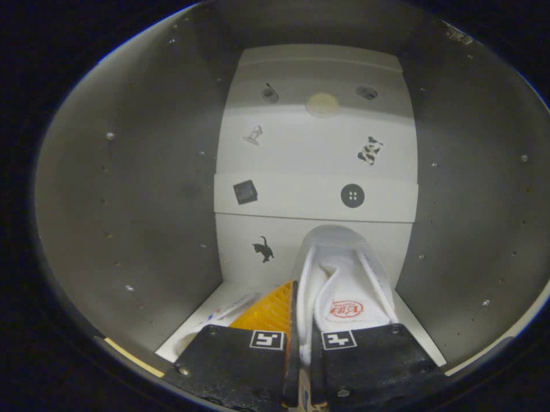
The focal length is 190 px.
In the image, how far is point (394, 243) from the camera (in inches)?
10.53

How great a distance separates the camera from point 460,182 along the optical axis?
0.455 ft

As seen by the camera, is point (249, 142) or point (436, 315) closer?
point (436, 315)

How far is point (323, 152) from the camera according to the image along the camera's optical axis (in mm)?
280

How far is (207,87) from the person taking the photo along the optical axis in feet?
0.751

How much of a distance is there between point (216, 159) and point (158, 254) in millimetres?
200

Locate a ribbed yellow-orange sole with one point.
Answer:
(267, 312)

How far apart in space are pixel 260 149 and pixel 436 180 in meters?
0.280

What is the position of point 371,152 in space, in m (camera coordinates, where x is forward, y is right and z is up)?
(0.264, 0.153, 0.102)

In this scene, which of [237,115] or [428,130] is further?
[237,115]

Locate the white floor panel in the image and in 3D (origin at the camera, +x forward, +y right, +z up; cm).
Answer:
[226, 300], at (27.5, -8.9, -18.2)

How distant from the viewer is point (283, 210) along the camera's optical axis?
0.297 meters

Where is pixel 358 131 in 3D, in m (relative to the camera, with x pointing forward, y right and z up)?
(0.266, 0.132, 0.143)

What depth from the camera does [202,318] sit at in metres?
0.218

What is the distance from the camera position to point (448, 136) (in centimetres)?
15.1

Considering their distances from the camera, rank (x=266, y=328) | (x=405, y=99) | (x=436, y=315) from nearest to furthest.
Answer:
(x=266, y=328) → (x=436, y=315) → (x=405, y=99)

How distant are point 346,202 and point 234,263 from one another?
0.762 ft

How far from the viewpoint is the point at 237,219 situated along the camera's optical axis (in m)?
0.314

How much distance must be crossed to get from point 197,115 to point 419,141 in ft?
1.184

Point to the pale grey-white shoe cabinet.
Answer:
(129,189)
